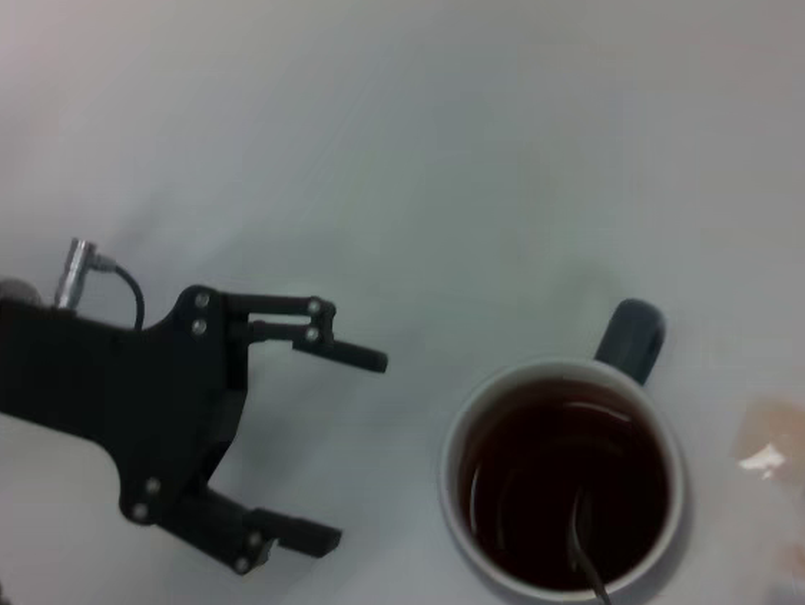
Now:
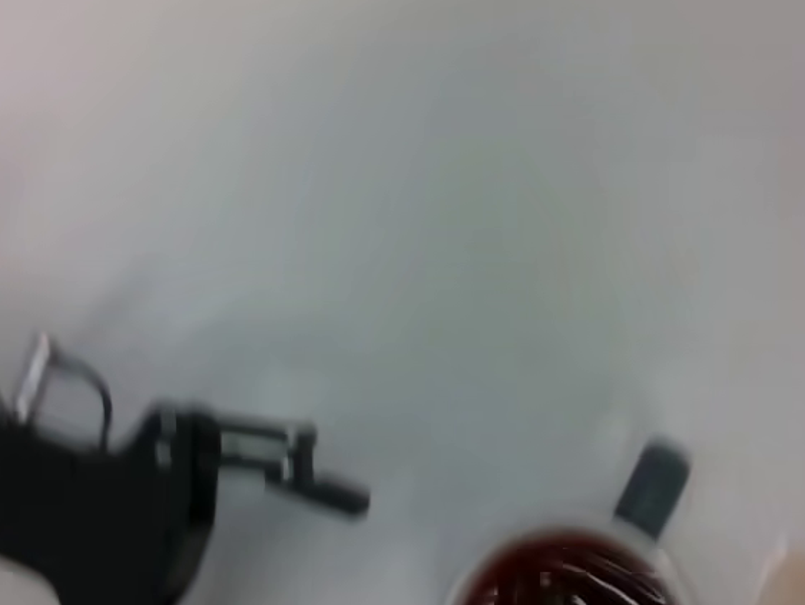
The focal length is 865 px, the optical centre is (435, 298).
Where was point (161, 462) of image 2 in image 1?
[196, 329]
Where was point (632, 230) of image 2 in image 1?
[608, 124]
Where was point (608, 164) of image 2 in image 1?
[583, 66]
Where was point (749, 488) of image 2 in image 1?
[726, 344]
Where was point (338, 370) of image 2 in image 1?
[345, 273]
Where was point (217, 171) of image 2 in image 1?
[217, 101]
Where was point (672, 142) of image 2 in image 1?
[641, 42]
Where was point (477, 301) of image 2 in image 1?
[469, 201]
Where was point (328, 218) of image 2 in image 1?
[325, 136]
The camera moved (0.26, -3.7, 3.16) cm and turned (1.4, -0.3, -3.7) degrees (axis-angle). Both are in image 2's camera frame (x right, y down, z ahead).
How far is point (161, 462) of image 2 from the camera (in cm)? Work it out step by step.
Same point in image 1: (196, 329)
Lens distortion: small
Without the rotation = (196, 329) rotated by (-1.4, 0.3, 3.7) degrees = (198, 335)
Shift in y = 335 - 462 = -127 px
Pixels from centre = 335 - 298 = 37 px
Depth = (focal length * move down - pixels from centre * move ahead) / shift = (865 * (-3.7) - 37 * 3.16) / (-127) = (-3200.5 - 116.92) / (-127) = -3317.42 / (-127) = 26.1 cm
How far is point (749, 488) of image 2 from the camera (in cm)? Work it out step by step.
Same point in image 1: (726, 344)
Lens distortion: small
Without the rotation = (726, 344) rotated by (-1.4, 0.3, 3.7) degrees = (727, 384)
Shift in y = 384 - 488 = -104 px
Pixels from centre = 384 - 298 = 86 px
Depth = (focal length * move down - pixels from centre * move ahead) / shift = (865 * (-3.7) - 86 * 3.16) / (-104) = (-3200.5 - 271.76) / (-104) = -3472.26 / (-104) = 33.4 cm
